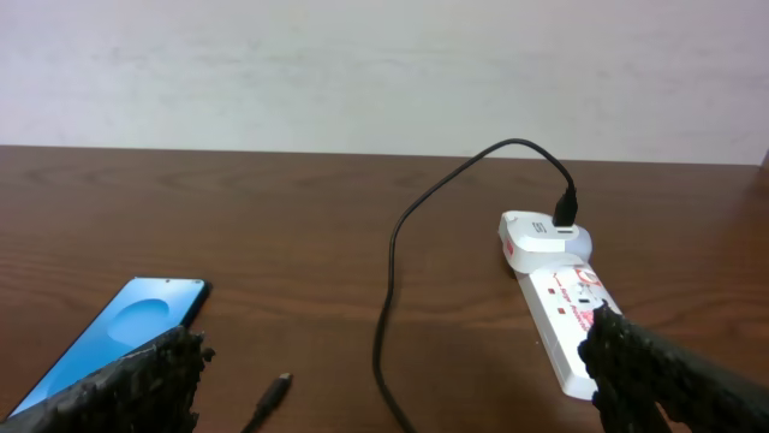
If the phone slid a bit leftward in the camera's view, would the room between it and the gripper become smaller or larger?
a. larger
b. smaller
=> a.
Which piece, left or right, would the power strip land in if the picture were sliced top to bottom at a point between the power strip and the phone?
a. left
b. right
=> b.
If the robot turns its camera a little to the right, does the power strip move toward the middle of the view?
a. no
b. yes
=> b.
